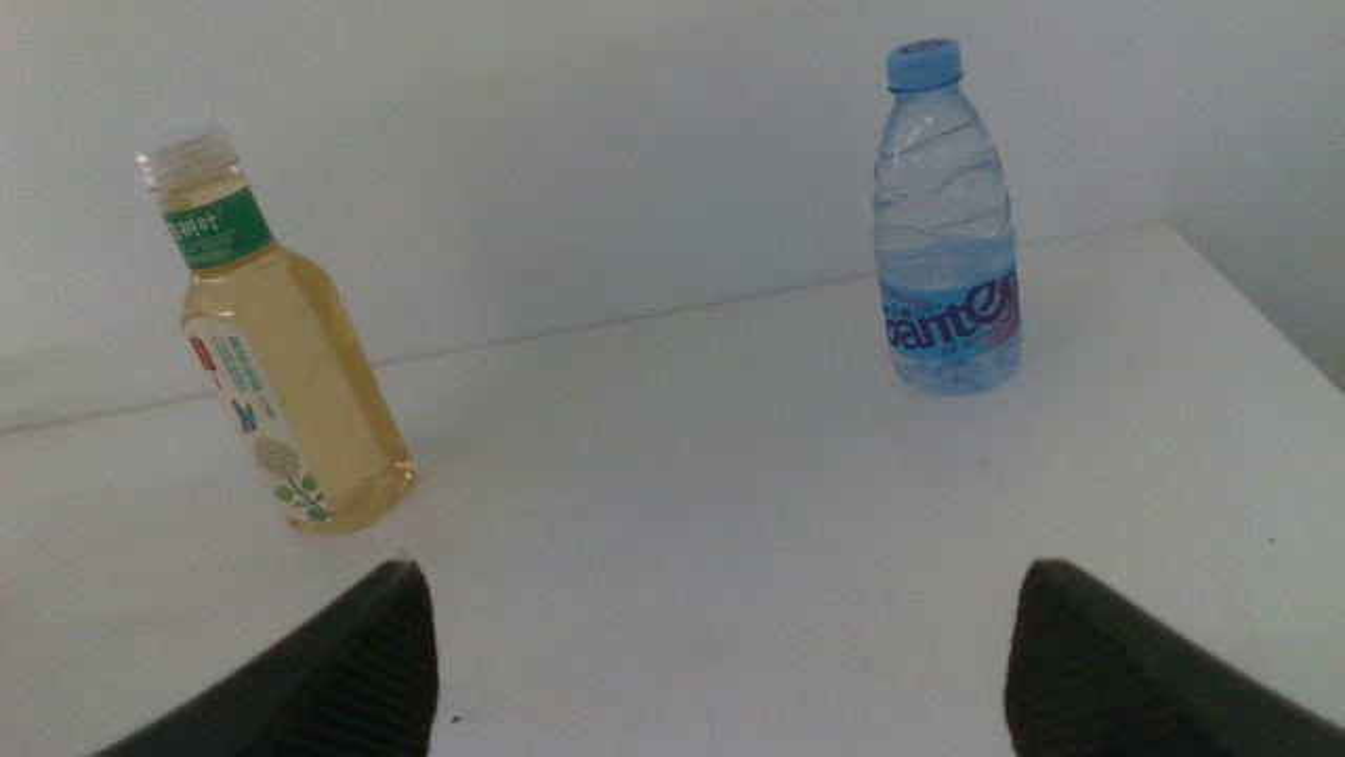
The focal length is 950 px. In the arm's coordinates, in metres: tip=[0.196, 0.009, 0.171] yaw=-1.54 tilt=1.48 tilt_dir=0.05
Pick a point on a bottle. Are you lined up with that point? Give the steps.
Bottle: at (267, 333)
Where the gripper would land if it went straight down: below the image
Gap right in the image: about -0.208 m
Gap up in the image: about 0.312 m
Image right, in the arm's axes = (cos(yaw), sin(yaw)) = (cos(-1.54), sin(-1.54)) = (0.031, -1.000)
Image up, in the arm's axes = (-sin(yaw), cos(yaw)) = (1.000, 0.031)
Move = gap right * image right + gap up * image up = -0.208 * (0.031, -1.000) + 0.312 * (1.000, 0.031) = (0.306, 0.218) m
Target = tip + move = (0.196, 0.009) + (0.306, 0.218) = (0.502, 0.227) m
Distance to move = sqrt(0.306^2 + 0.218^2) = 0.376 m
Lined up (within 0.02 m)? 0.376 >= 0.02, so no
